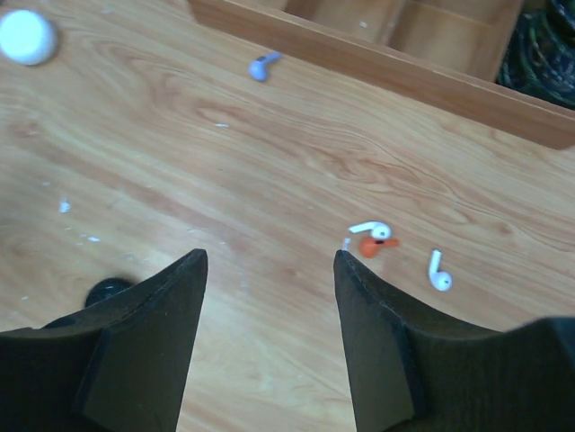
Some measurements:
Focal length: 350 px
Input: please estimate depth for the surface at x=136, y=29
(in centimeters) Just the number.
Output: 33.1
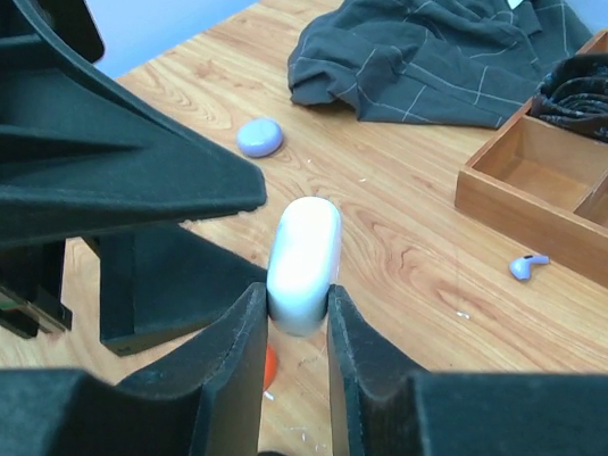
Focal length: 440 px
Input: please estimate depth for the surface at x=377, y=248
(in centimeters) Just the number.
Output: 37.3
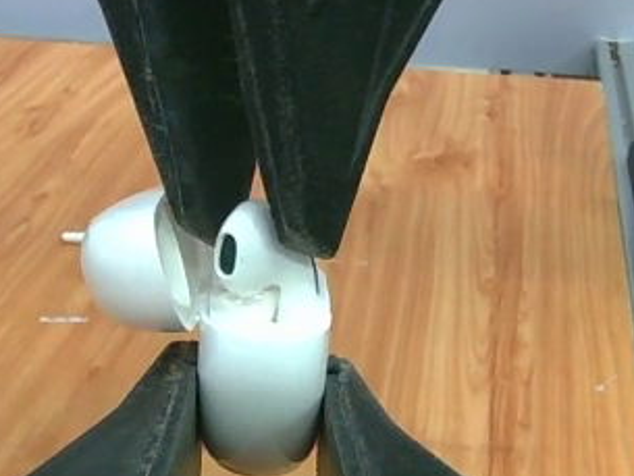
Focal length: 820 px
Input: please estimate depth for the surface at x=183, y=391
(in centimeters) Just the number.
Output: 11.7
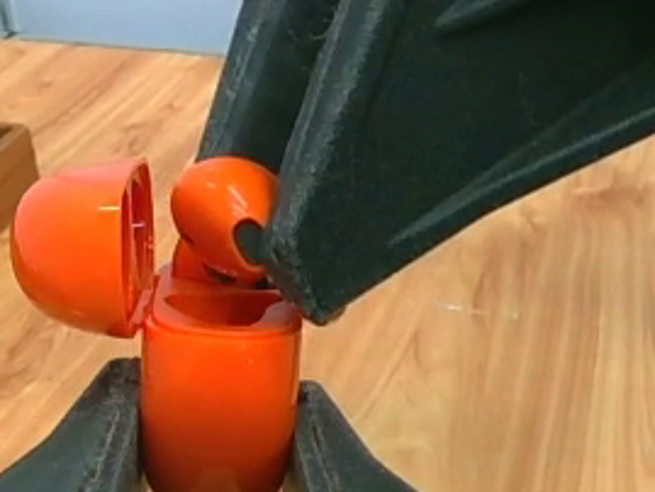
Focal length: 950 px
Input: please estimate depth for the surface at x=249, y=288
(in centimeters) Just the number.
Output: 11.9
